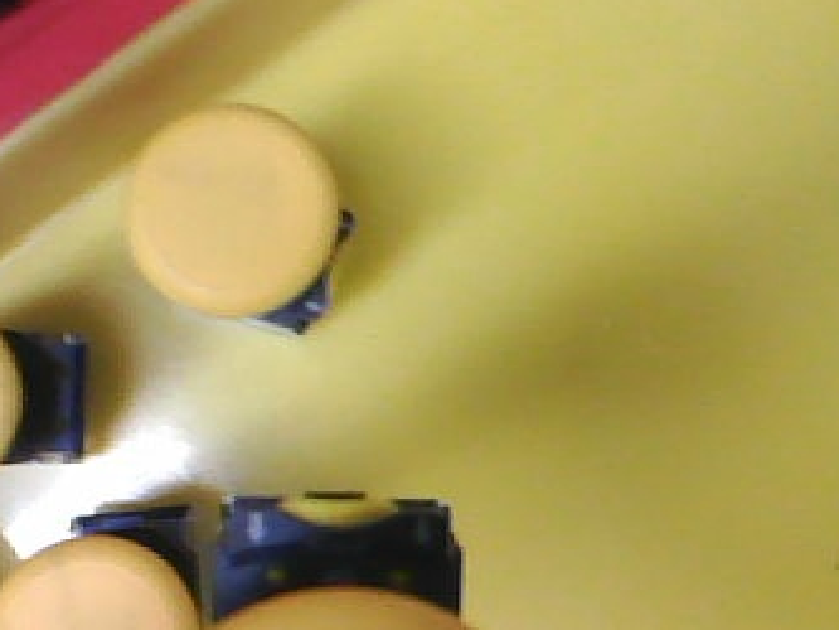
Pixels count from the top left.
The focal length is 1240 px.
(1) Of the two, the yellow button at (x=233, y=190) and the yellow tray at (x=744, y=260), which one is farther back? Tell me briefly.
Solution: The yellow tray, I'd say.
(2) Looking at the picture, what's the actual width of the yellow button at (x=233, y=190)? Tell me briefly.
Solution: About 1.5 in, judging by the image.
